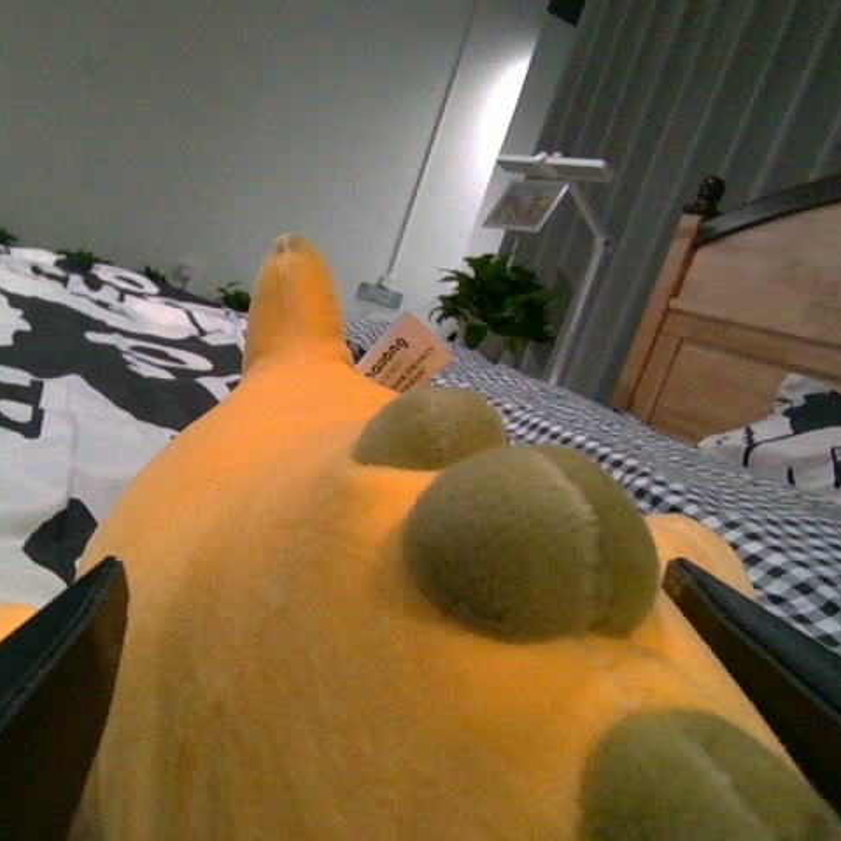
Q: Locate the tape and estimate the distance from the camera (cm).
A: Not in the image
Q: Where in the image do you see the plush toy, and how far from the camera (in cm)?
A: (300,596), 8.2 centimetres
